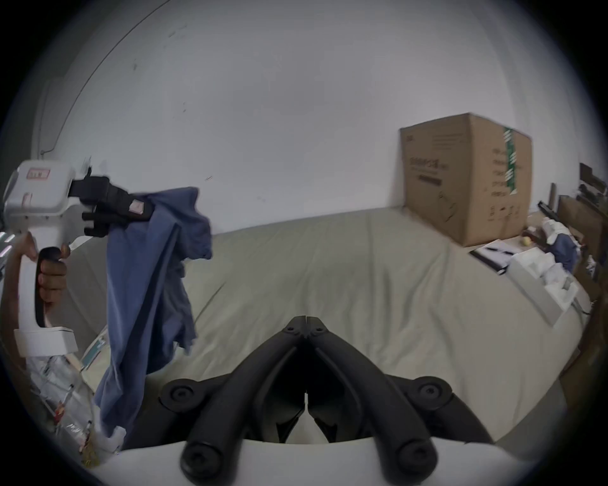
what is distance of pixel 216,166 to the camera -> 1.013 m.
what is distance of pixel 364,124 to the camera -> 0.866 m.
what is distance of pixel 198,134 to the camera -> 0.913 m.
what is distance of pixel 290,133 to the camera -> 0.921 m.
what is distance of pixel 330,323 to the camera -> 0.381 m.
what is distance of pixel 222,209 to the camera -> 1.138 m.
